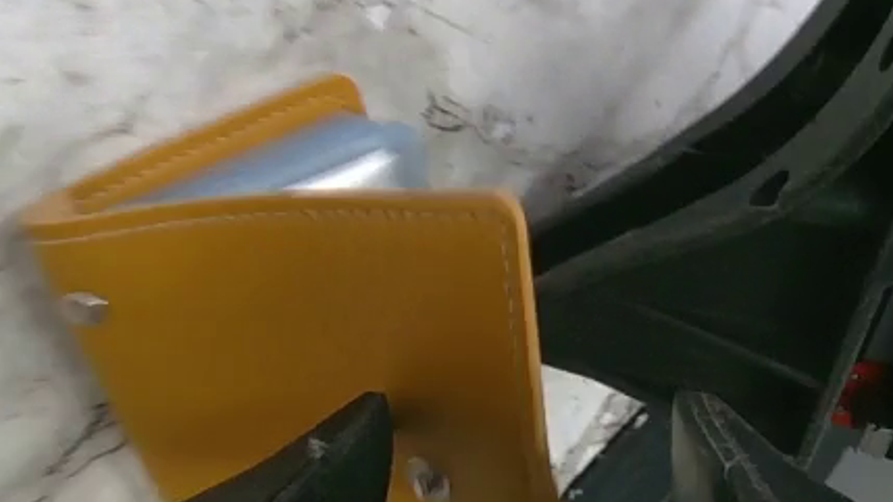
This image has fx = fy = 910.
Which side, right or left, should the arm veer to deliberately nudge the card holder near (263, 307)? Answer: Left
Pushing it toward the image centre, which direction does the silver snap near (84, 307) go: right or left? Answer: Right
